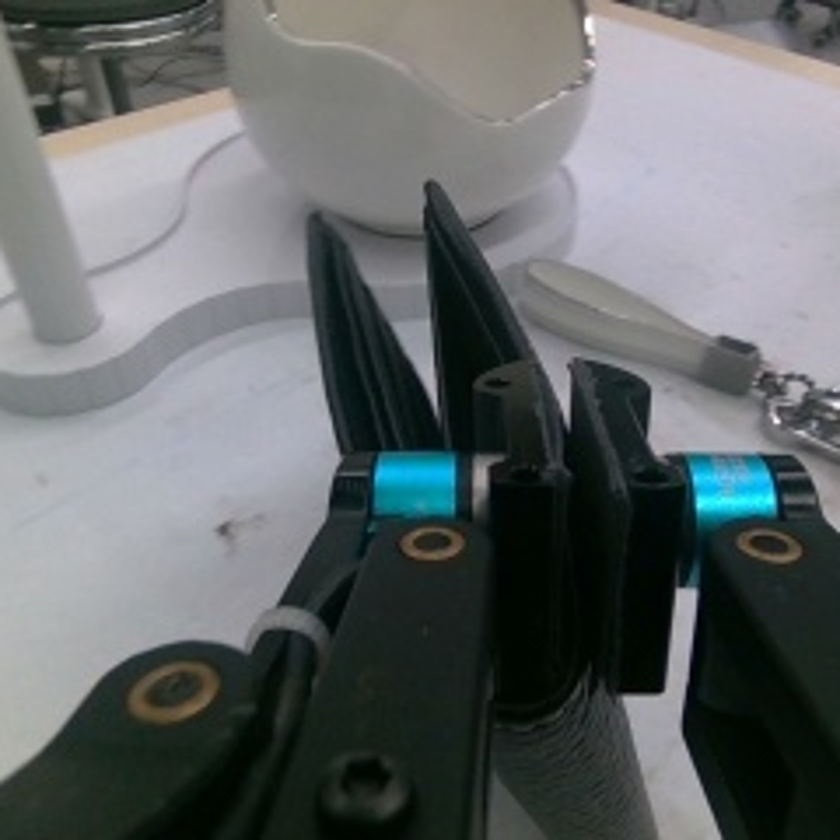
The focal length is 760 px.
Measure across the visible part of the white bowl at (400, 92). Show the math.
Real size ~ 11.9 cm
Edges: (243, 117), (582, 117)
Apparent size = 582 - 243 = 339 px
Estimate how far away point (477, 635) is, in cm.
6.2
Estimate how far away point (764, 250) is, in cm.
33.6
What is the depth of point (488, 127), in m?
0.242
